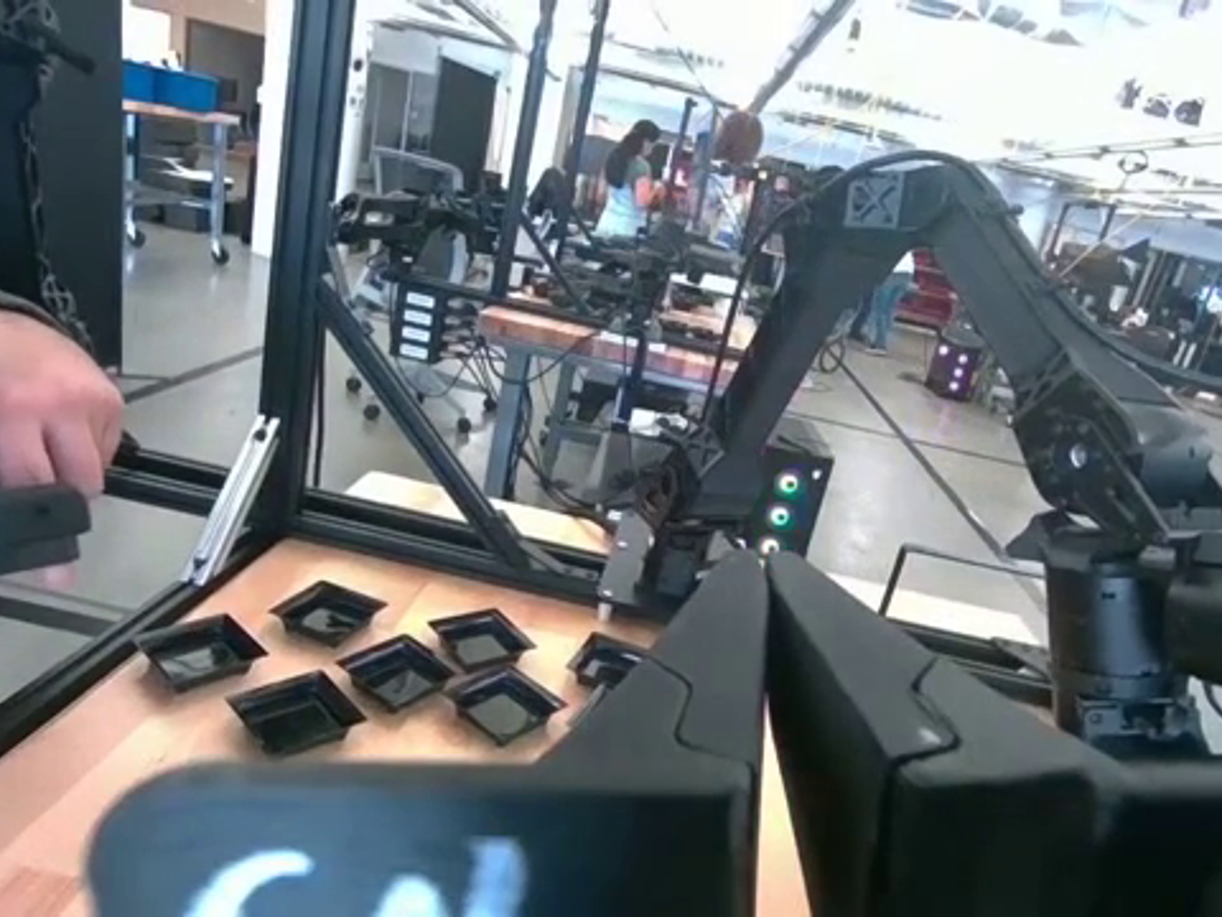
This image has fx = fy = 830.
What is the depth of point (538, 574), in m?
0.725
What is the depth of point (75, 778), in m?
0.434
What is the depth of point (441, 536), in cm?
75.1
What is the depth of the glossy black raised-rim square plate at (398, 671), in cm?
56.3
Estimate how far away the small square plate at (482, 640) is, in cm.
61.7
